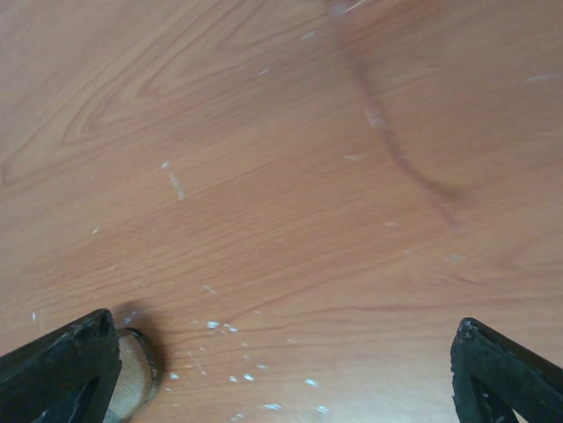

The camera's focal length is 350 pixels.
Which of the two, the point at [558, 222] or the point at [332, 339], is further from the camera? The point at [332, 339], by depth.
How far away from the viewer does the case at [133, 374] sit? Approximately 239 mm.
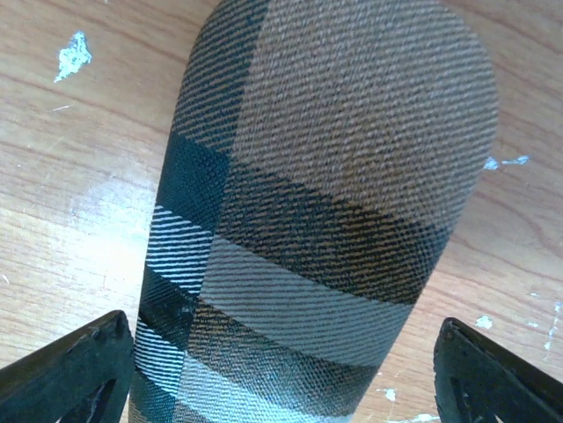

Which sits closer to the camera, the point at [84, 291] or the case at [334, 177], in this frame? The case at [334, 177] is nearer.
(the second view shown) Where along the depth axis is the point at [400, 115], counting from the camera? It's 61 mm away.
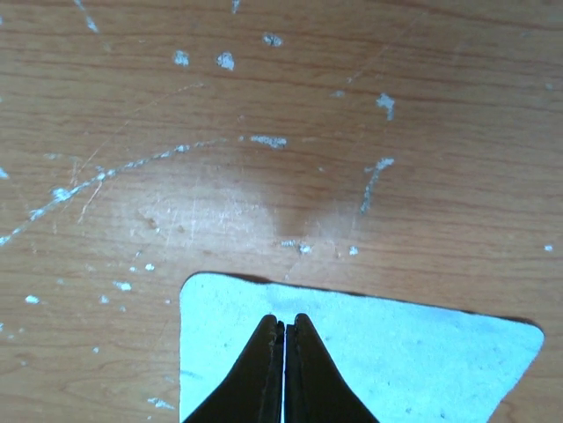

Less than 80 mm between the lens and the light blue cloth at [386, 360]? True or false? false
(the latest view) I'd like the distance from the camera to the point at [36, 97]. It's about 100 mm away.
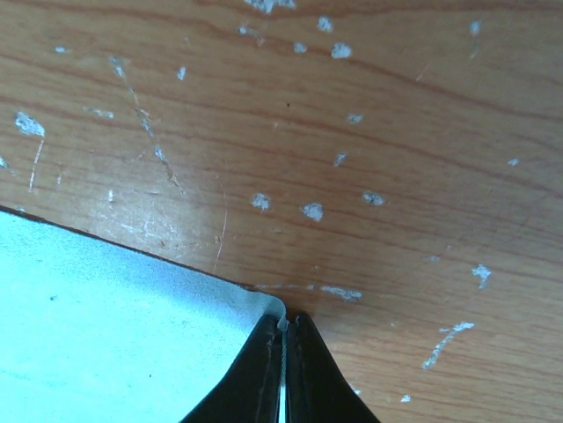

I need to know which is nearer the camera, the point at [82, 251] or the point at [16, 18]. The point at [16, 18] sits closer.
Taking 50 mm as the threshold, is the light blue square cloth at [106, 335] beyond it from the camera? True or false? true
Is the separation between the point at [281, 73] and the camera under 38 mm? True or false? false
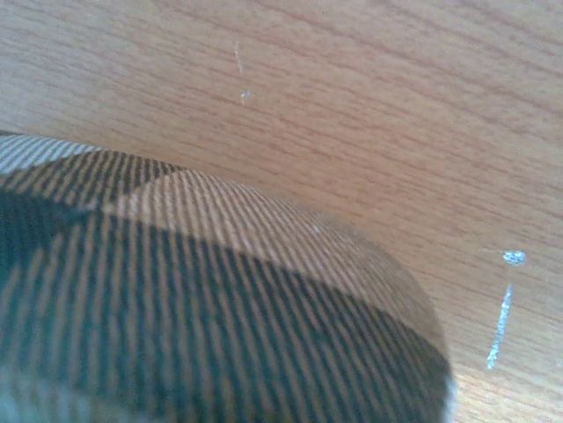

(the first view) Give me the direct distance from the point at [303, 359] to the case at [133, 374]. roughly 121 mm
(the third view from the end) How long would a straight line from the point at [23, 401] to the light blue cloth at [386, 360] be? Approximately 176 mm.
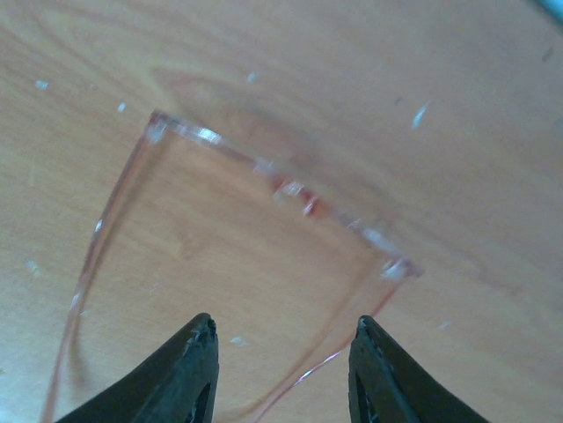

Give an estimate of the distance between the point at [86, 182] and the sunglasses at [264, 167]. I get 88 mm.
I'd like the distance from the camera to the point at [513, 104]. The camera is 240 mm from the point at [513, 104].
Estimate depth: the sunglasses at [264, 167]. Approximately 187 mm.
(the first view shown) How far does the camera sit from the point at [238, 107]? Roughly 242 mm.
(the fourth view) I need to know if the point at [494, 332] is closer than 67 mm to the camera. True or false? false
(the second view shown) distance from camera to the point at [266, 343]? Roughly 73 mm from the viewpoint.
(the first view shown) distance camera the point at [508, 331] Around 181 mm.
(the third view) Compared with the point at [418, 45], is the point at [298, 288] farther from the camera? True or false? true
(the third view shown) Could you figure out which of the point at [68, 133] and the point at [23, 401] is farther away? Probably the point at [23, 401].
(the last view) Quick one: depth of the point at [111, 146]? Depth: 166 mm.
